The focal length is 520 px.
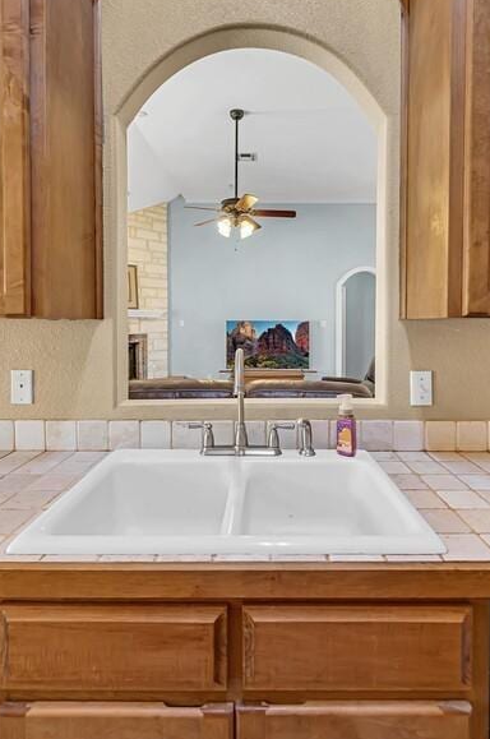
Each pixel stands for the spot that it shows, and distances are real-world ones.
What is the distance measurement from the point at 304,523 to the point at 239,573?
54 cm

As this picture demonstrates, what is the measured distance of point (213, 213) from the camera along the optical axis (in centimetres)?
714

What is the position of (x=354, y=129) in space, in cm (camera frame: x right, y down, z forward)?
(94, -208, 438)

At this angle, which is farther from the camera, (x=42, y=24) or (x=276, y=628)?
(x=42, y=24)

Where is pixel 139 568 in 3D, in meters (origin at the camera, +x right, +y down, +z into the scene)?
(-0.18, 0.34, 0.94)

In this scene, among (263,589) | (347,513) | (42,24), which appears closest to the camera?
(263,589)

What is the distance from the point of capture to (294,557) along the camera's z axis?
3.16ft

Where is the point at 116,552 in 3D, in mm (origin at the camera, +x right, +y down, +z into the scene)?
(-229, 323, 963)

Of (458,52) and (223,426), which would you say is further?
(223,426)

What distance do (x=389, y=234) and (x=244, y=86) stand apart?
253cm

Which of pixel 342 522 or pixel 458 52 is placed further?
pixel 342 522

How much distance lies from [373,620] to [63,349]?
1135 mm

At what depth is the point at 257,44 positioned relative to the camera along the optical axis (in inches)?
62.5

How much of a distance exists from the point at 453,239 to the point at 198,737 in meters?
1.12

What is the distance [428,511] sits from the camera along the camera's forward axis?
1.14 m

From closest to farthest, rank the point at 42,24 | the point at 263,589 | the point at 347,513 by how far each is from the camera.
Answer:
the point at 263,589, the point at 42,24, the point at 347,513

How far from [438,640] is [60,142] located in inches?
52.2

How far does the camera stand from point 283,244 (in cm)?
721

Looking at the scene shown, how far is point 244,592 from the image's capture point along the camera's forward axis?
3.10ft

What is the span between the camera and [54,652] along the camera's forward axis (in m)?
0.96

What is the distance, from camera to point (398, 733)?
37.7 inches

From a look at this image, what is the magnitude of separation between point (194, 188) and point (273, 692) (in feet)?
20.7

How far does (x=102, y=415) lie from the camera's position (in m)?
1.62
